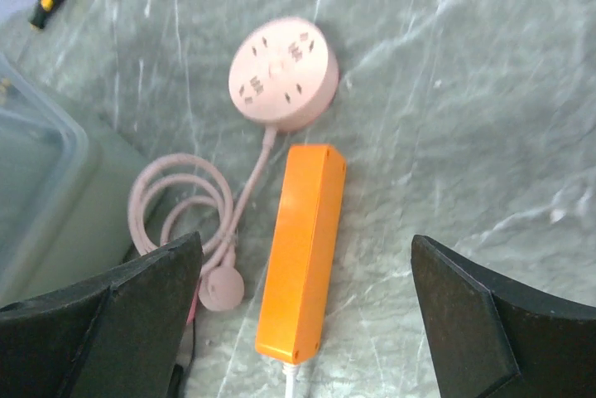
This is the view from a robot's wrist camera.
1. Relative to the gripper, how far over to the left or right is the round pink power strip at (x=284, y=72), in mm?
Left by 28 millimetres
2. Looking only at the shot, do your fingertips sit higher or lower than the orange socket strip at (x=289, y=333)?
Higher
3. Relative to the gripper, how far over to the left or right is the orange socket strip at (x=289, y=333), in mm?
Left by 16 millimetres
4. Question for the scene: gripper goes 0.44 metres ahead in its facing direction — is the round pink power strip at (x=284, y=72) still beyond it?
No
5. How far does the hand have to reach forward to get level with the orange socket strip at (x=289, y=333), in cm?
0.5 centimetres
